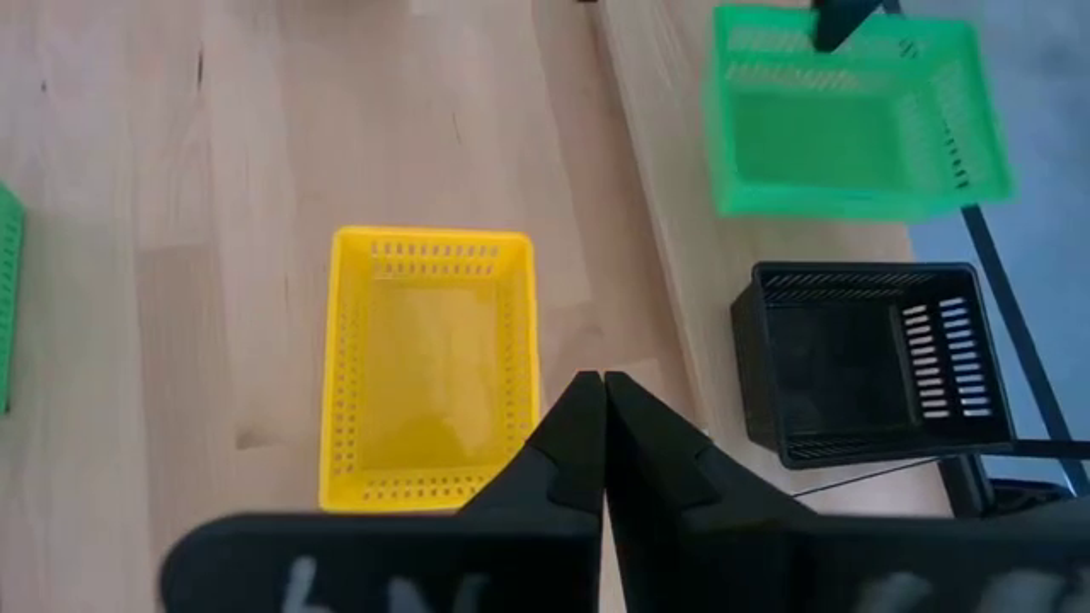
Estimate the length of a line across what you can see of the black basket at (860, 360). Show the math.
Actual size ≈ 16.1 cm
Edges: (738, 370), (994, 347)
Size in pixels = √((994 - 738)² + (370 - 347)²) = 257 px
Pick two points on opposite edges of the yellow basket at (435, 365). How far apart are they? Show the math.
Actual size ≈ 11.6 cm
Edges: (324, 368), (539, 373)
Size in pixels = √((539 - 324)² + (373 - 368)²) = 215 px
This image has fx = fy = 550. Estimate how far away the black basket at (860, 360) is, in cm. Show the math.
Depth = focal length · actual size / size in pixels = 550 · 16.1 / 257 = 34.5 cm
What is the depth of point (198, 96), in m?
0.366
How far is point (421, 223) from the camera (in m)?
0.379
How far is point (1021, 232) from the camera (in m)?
1.504
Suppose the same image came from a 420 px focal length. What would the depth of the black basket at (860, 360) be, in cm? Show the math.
Depth = focal length · actual size / size in pixels = 420 · 16.1 / 257 = 26.3 cm
